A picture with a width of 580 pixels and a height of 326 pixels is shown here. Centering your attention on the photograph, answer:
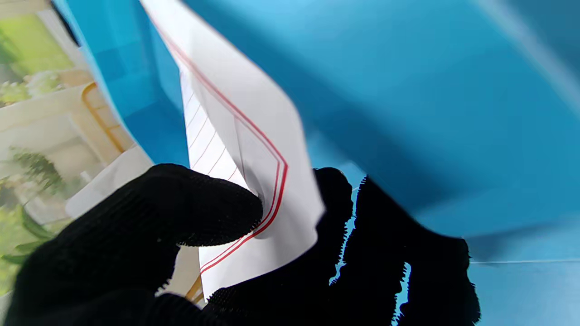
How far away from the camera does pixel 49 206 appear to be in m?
0.439

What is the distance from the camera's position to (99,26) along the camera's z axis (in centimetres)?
18.5

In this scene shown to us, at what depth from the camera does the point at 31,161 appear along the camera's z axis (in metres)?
0.450

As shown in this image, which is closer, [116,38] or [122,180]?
[116,38]

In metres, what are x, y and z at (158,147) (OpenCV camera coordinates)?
(-0.144, -0.030, 0.286)

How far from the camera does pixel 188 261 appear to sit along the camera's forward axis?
21.06 inches

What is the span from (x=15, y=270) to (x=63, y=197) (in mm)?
130

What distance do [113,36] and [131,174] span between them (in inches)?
15.46

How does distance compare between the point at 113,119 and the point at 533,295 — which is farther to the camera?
the point at 113,119

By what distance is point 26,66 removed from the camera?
509mm

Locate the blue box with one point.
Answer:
[408, 112]

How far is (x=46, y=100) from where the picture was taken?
0.502 metres

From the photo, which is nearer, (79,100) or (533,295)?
(533,295)

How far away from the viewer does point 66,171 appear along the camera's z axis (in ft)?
1.547

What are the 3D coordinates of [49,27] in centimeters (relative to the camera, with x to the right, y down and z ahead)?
(-54.3, -33.7, 56.3)

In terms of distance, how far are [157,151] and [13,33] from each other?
0.575 m

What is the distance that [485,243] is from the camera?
104mm

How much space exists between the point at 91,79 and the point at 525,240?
2.456ft
